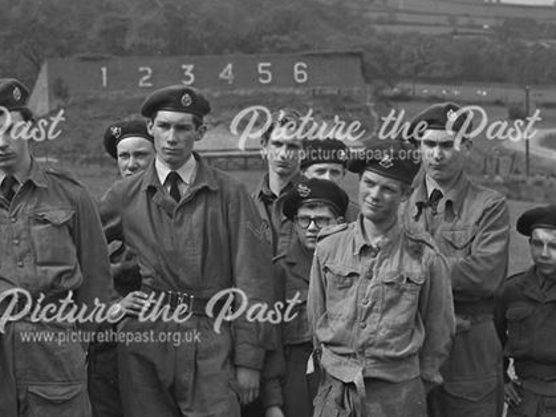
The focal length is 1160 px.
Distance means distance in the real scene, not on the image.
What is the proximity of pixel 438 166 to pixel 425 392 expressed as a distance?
4.11ft

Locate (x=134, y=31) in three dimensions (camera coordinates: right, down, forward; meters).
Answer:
(-1.64, -2.04, 13.19)

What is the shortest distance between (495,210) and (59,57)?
7792 mm

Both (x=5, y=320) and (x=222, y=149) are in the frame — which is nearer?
(x=5, y=320)

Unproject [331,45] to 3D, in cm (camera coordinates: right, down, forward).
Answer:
(68, -210, 1504)

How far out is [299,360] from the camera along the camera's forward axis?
6.35 m

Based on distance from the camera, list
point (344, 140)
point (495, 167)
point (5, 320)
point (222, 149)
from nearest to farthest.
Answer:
1. point (5, 320)
2. point (344, 140)
3. point (222, 149)
4. point (495, 167)

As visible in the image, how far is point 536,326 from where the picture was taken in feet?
20.8

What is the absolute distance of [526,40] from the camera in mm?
20681

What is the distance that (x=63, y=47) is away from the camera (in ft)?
43.0

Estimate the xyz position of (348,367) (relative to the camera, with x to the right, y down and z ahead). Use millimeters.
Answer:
(325, 745, 5602)

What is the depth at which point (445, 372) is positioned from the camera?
237 inches

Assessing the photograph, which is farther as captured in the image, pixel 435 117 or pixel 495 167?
pixel 495 167

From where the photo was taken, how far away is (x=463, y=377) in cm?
599

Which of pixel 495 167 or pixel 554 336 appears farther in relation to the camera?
pixel 495 167

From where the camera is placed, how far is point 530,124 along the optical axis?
13.4 metres

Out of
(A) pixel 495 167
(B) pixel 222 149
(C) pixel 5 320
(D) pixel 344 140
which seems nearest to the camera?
(C) pixel 5 320

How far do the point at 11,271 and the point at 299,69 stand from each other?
8.41m

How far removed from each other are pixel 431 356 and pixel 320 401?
0.58m

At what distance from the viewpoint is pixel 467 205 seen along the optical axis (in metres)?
6.27

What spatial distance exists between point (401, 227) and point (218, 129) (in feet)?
23.7

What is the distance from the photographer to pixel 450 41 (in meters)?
19.1

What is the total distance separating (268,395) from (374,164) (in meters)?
1.38
